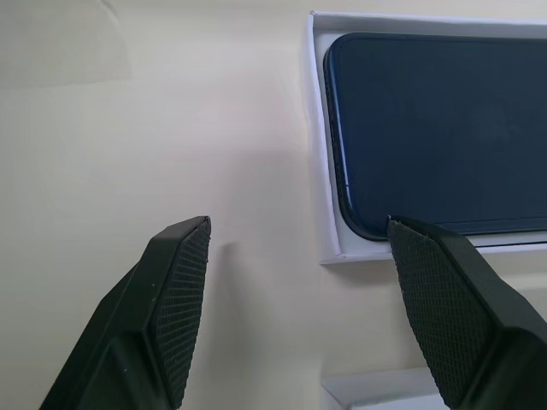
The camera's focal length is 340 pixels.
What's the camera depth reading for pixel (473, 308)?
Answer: Pixel (473, 308) lies at roughly 0.060 m from the camera.
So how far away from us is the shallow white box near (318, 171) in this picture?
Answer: From the viewpoint of this photo, the shallow white box near (318, 171) is 0.118 m away.
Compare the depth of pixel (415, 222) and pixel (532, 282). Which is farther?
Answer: For pixel (415, 222) versus pixel (532, 282), the deeper object is pixel (532, 282).
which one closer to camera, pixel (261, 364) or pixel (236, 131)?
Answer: Between pixel (261, 364) and pixel (236, 131), the one closer to the camera is pixel (261, 364).
